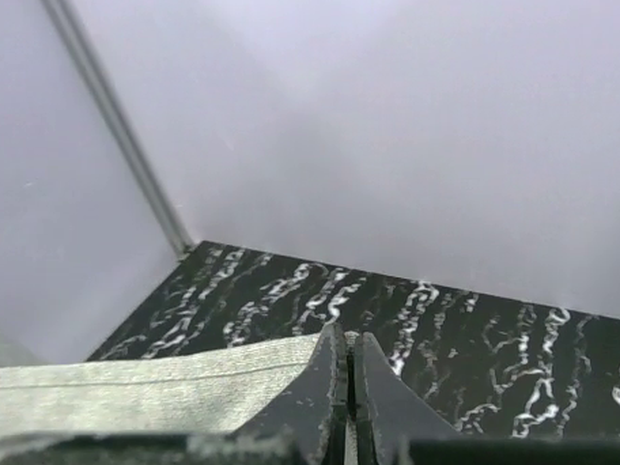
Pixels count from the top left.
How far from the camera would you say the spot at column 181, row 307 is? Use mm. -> Looks like 990 millimeters.
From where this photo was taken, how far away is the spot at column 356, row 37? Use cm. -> 66.7 centimeters, roughly.
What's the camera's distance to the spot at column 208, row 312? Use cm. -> Estimated at 96.5 centimeters.
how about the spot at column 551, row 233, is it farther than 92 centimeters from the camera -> nope
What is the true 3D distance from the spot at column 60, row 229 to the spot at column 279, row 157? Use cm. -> About 40.0 centimeters.
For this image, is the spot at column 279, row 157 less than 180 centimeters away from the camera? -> yep
